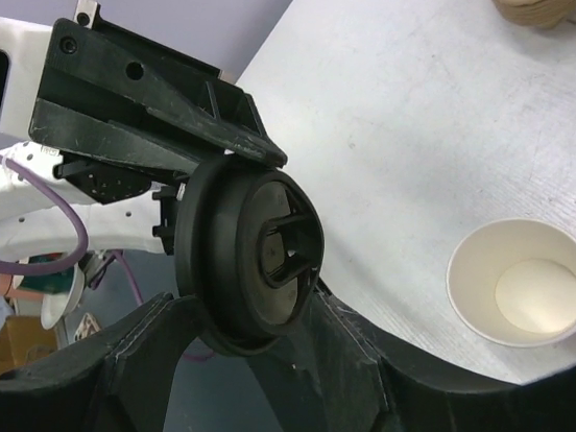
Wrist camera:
Tool tip moves 540 mm along its heading. Still short of the carrier seen at (542, 0) afterwards? (yes/no)

no

Which way is the carrier seen at (542, 0) from the gripper, left or right?

right

How far am I from the lid seen at (249, 257), measured at the fingertips in millimetres? No need to be exact. Number only.

14

